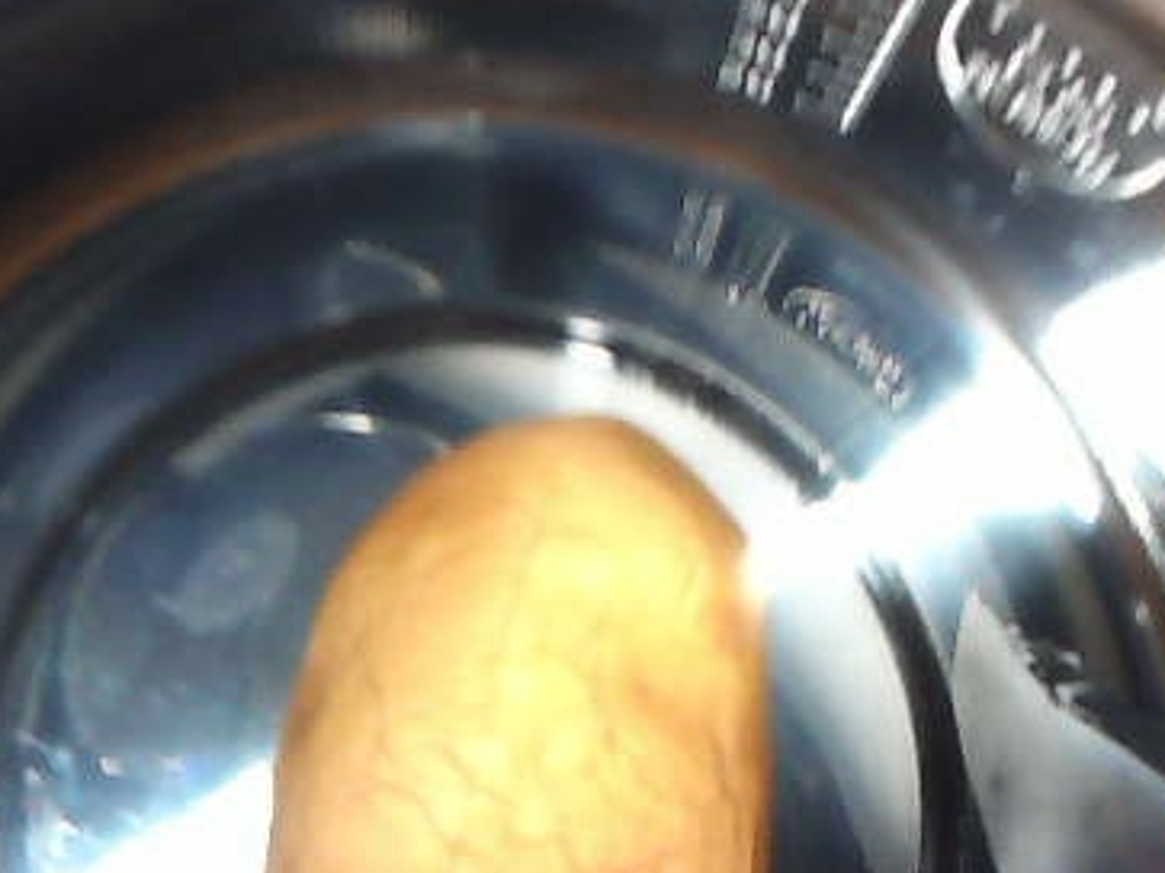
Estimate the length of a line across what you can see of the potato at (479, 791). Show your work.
Actual span: about 4.8 cm
Opposite edges: (277, 787), (768, 798)
Span in the image = sqrt((768 - 277)^2 + (798 - 787)^2) = 491 px
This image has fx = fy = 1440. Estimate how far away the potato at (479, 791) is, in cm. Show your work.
Distance = focal length * actual span / span in the image = 1440 * 4.8 / 491 = 14.1 cm
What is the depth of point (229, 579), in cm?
20.5
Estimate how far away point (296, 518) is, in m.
0.206
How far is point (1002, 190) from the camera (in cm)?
16.1
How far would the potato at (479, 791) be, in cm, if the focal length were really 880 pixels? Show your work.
Distance = focal length * actual span / span in the image = 880 * 4.8 / 491 = 8.6 cm
